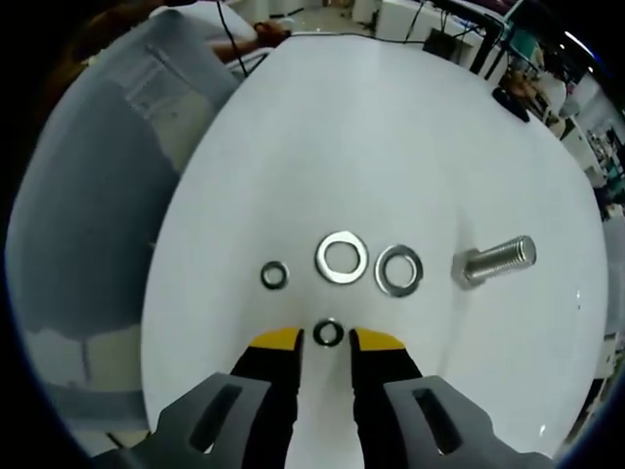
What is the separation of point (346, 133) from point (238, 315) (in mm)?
168

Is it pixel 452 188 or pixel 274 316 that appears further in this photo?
pixel 452 188

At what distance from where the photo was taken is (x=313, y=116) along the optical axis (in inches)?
6.81

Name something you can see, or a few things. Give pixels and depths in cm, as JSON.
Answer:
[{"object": "small washer", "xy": [328, 334], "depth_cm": 12.0}]

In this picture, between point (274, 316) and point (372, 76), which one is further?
point (372, 76)

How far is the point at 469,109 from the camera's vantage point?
0.19 metres

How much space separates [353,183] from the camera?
15.0cm

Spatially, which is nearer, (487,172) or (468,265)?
(468,265)

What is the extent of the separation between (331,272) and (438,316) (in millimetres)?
84

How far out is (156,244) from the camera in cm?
13.9

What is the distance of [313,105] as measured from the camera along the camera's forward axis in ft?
0.59

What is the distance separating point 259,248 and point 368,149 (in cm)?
11.8

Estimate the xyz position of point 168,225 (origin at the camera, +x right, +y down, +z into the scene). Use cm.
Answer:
(-12.9, -1.2, 14.4)

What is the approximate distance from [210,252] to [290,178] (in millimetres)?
82

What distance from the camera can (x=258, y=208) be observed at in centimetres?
14.5

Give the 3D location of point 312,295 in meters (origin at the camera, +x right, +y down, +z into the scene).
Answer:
(-0.004, 0.036, 0.128)

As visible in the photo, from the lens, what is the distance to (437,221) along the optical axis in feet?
0.46

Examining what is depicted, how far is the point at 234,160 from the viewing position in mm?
160
